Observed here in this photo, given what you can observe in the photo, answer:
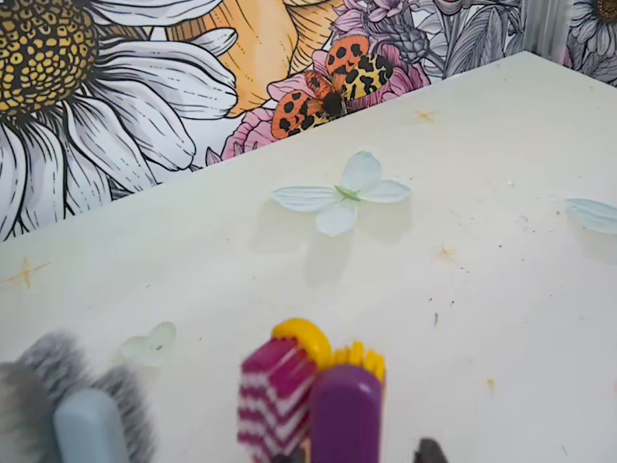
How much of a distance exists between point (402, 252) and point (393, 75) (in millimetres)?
266

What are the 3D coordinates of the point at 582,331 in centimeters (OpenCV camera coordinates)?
(17.2, 5.8, 30.1)

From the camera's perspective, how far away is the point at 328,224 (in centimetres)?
40.7

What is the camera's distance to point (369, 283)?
1.169 feet

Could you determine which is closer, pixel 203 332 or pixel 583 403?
pixel 583 403

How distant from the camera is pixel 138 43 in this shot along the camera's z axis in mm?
425

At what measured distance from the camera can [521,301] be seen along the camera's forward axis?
32.5 centimetres

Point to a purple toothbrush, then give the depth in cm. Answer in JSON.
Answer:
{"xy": [343, 456], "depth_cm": 9.0}

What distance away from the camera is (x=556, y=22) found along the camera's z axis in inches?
23.68

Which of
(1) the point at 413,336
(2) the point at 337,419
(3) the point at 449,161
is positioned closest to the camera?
(2) the point at 337,419

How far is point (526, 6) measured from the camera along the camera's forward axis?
0.604 meters

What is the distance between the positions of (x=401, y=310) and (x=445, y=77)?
1.228 feet

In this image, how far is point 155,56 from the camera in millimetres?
437

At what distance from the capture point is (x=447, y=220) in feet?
1.288

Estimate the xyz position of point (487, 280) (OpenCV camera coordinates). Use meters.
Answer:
(0.126, 0.032, 0.342)

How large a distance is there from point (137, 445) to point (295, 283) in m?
0.266

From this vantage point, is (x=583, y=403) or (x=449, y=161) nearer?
(x=583, y=403)

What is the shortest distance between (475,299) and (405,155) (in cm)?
17.4
